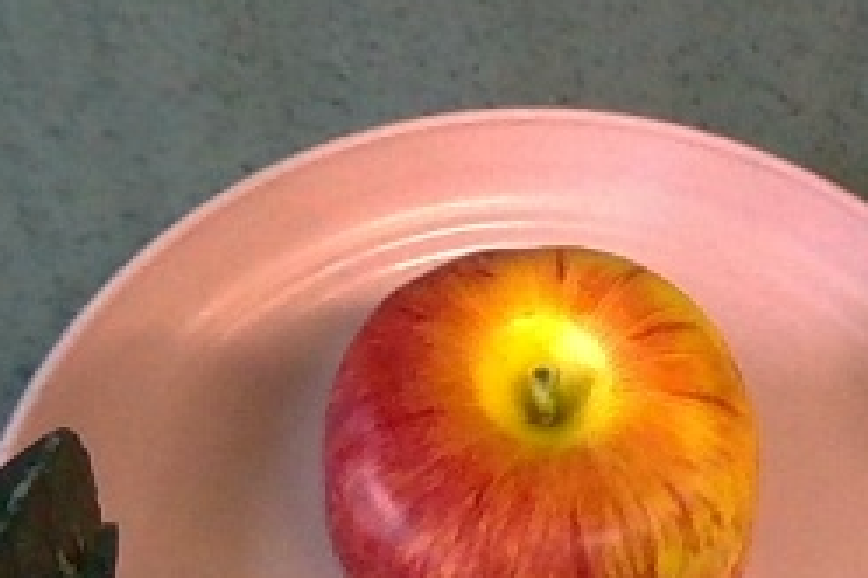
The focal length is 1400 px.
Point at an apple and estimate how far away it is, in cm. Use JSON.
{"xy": [540, 415], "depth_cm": 20.7}
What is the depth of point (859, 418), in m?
0.277
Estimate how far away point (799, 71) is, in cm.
36.1
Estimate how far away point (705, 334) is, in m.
0.216
